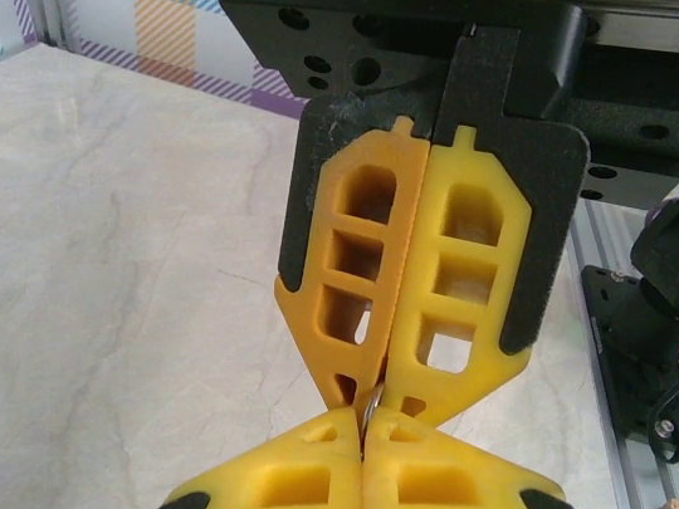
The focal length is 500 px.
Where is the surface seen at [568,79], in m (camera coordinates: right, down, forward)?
(0.038, -0.029, 0.079)

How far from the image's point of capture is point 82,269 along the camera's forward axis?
395mm

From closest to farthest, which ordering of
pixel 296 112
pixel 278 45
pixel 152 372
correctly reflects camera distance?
pixel 278 45 < pixel 152 372 < pixel 296 112

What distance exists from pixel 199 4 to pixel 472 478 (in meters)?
0.729

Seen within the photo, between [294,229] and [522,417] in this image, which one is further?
[522,417]

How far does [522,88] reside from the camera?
0.080 meters

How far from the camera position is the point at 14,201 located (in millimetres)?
437

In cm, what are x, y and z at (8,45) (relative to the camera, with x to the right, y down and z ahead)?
(-43.7, -27.6, 66.1)

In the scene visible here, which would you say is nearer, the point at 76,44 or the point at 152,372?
the point at 152,372

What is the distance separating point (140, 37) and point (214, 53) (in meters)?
0.111

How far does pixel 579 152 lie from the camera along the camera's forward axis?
77 mm

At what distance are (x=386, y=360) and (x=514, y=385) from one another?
13.23 inches

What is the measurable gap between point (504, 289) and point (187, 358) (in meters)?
0.310

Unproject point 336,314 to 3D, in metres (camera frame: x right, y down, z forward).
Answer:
(-0.001, 0.012, 0.100)

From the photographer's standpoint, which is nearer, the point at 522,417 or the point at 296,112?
the point at 522,417

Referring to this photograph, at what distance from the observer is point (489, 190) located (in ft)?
0.272

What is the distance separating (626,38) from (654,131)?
0.027 m

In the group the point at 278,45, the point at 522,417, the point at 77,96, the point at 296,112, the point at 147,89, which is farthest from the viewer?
the point at 296,112

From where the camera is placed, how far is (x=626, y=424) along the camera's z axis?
0.373 meters

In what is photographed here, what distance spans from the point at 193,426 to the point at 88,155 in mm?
323

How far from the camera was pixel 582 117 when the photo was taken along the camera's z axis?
4.25 inches

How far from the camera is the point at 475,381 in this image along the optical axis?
0.285 feet

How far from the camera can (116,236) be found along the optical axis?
428 millimetres
